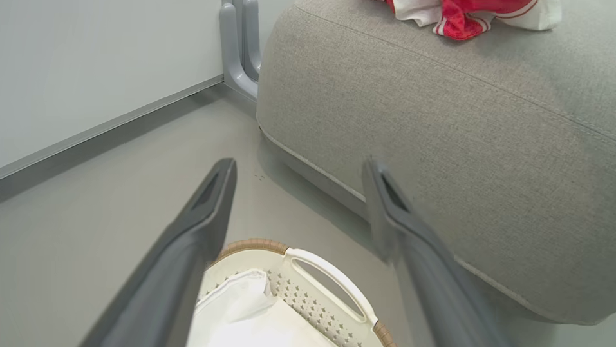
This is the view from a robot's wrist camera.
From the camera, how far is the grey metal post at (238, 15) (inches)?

around 27.8 inches

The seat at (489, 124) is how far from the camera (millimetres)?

around 338 millimetres

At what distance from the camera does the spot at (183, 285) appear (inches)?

around 2.7 inches

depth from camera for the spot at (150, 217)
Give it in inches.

around 21.0 inches

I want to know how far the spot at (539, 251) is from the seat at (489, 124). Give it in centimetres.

around 15.5 centimetres

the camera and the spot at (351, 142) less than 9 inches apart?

no

